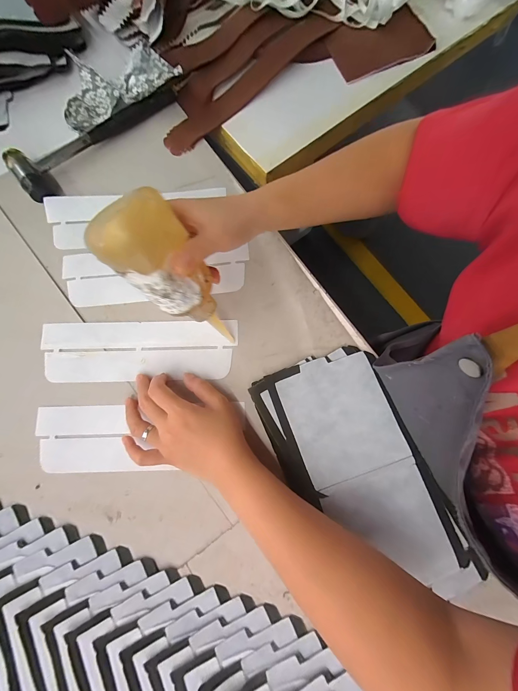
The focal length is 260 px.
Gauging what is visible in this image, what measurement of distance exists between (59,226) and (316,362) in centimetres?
36.5

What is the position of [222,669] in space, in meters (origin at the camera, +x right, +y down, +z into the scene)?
(-0.034, 0.299, 0.239)

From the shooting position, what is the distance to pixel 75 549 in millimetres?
262

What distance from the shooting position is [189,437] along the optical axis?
0.241 metres

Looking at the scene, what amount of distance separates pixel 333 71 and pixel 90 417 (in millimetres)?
571

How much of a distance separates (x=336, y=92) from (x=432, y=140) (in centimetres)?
22.2

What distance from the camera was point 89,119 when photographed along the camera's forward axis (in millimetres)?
348

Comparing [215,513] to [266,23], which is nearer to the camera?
[215,513]

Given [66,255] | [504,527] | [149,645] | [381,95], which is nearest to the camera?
[504,527]

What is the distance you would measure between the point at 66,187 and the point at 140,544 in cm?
44.5

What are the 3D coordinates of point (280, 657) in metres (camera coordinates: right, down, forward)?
(0.020, 0.294, 0.244)

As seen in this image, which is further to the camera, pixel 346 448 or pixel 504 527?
pixel 346 448

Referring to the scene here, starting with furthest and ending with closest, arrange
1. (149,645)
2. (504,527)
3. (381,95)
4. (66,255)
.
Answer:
(381,95) → (66,255) → (149,645) → (504,527)

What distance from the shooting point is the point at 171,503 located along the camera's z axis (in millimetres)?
269

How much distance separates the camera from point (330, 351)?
29.5 cm

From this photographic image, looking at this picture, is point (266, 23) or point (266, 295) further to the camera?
point (266, 23)

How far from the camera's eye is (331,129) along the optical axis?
362 mm

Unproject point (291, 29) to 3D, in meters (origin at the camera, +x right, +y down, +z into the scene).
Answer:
(0.048, -0.458, 0.376)

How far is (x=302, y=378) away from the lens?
284mm

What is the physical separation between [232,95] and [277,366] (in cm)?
38.2

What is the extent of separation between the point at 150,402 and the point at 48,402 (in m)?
0.132

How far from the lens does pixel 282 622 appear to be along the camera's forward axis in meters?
0.252

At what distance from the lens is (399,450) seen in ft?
0.873
